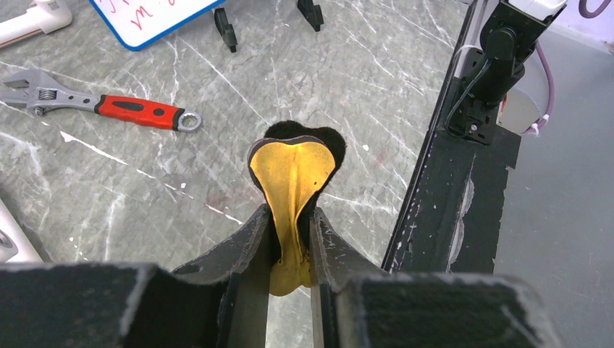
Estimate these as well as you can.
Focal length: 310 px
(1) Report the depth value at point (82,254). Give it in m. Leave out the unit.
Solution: 0.332
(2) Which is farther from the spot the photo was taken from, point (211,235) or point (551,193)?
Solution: point (551,193)
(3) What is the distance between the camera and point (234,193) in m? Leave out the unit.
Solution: 0.383
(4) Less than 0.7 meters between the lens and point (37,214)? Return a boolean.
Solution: True
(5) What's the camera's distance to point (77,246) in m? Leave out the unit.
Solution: 0.335
